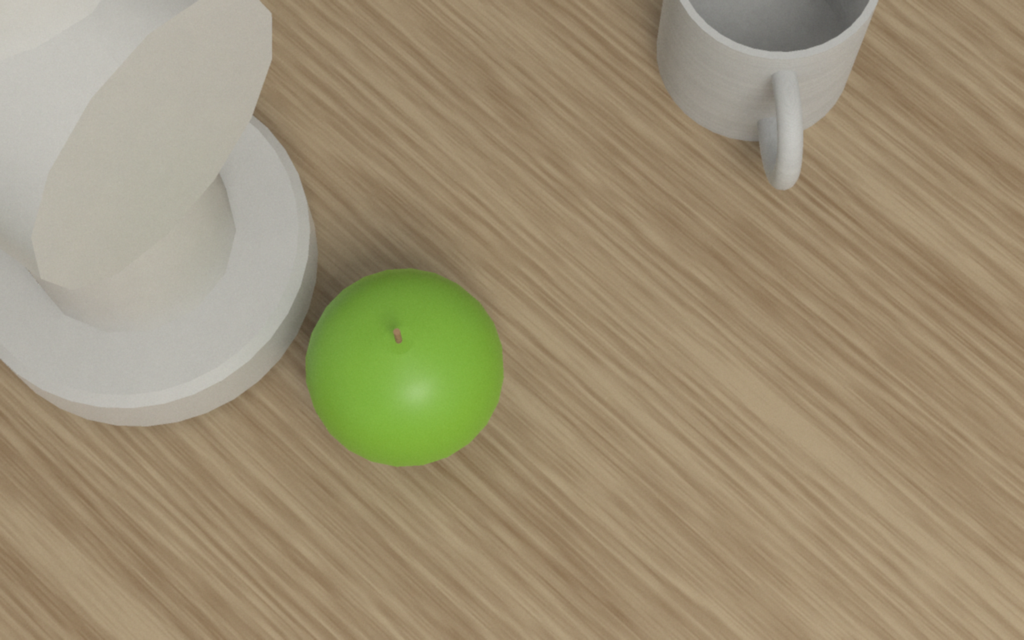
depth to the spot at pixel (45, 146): 0.469 m
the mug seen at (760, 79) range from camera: 0.676 m
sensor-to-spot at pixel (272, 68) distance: 0.742 m
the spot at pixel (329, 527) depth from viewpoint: 0.681 m
